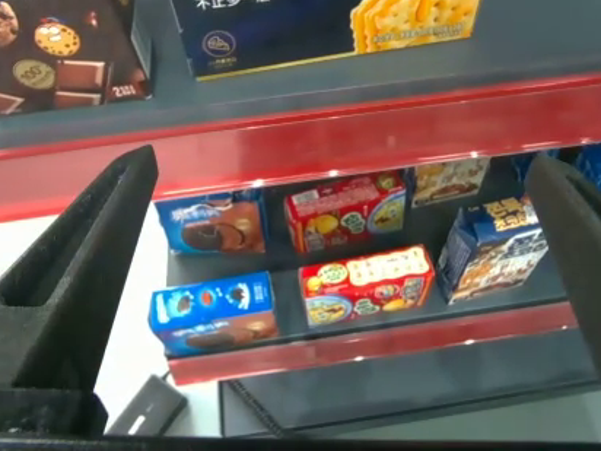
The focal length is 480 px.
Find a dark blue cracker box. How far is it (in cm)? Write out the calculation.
Location: (213, 314)
Opposite edges: (151, 327), (273, 305)
Span in pixels = √((273 - 151)² + (327 - 305)²) = 124 px
True span ≈ 12.8 cm
Depth = focal length × true span / span in pixels = 480 × 12.8 / 124 = 49.5 cm
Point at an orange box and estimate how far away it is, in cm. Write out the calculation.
Location: (356, 288)
Opposite edges: (304, 297), (433, 273)
Span in pixels = √((433 - 304)² + (297 - 273)²) = 131 px
True span ≈ 14.0 cm
Depth = focal length × true span / span in pixels = 480 × 14.0 / 131 = 51.3 cm
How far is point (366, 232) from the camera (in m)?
0.60
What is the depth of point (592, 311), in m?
0.10
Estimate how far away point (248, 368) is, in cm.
56.3
